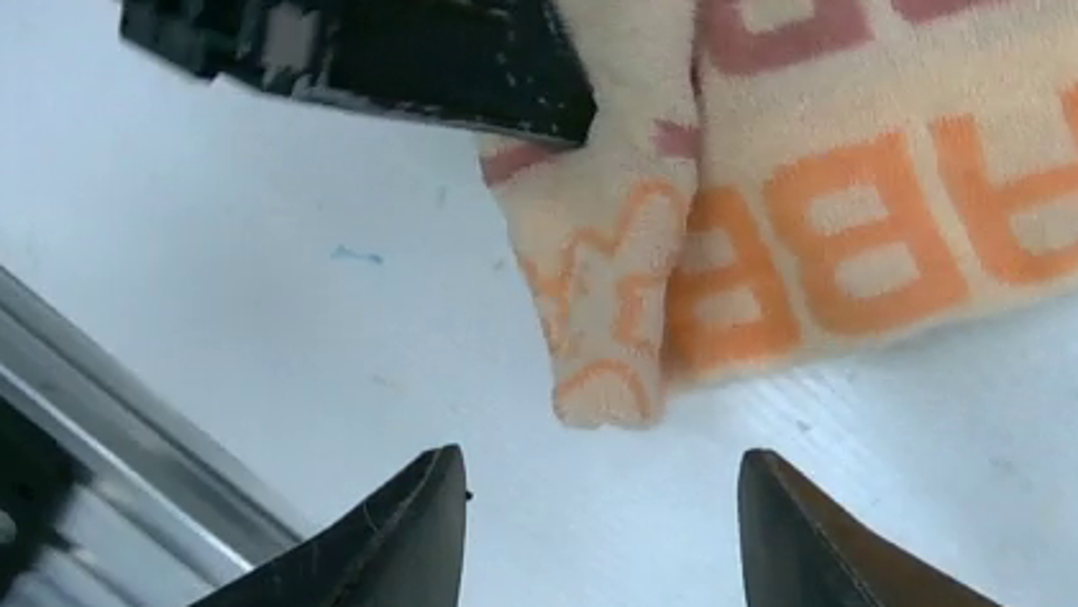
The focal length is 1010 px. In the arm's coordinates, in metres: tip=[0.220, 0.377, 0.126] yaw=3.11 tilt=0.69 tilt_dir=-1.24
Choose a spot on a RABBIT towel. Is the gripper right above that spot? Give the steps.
RABBIT towel: at (999, 57)
Going straight down, the gripper lands at: (733, 323)
Error right in the picture ≈ 0.058 m
Error up in the picture ≈ 0.064 m
Picture right, in the arm's axes = (cos(yaw), sin(yaw)) = (cos(3.11), sin(3.11)) = (-1.000, 0.032)
Picture up, in the arm's axes = (-sin(yaw), cos(yaw)) = (-0.032, -1.000)
Move = error right × picture right + error up × picture up = 0.058 × (-1.000, 0.032) + 0.064 × (-0.032, -1.000) = (-0.060, -0.062) m
Goal = tip + move = (0.220, 0.377) + (-0.060, -0.062) = (0.160, 0.315) m
Distance to move = √((-0.060)² + (-0.062)²) = 0.086 m
Lined up (within 0.02 m)? 0.086 ≥ 0.02, so no
